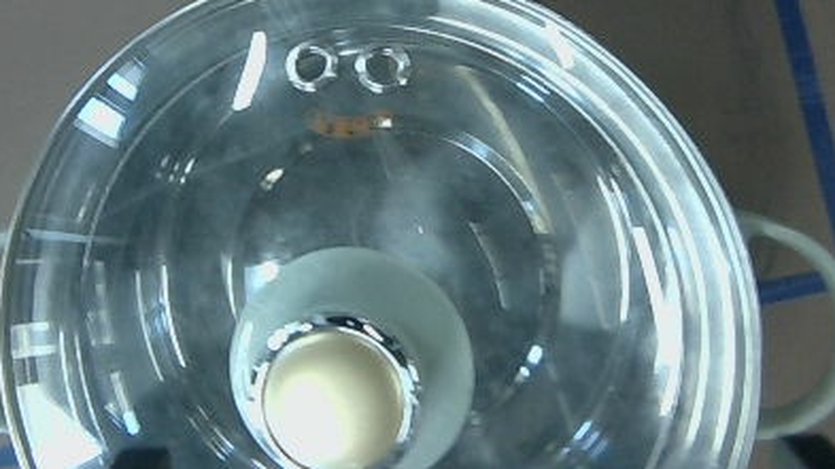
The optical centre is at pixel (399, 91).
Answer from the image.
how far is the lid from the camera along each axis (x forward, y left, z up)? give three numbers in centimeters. (27.0, -1.0, -9.5)
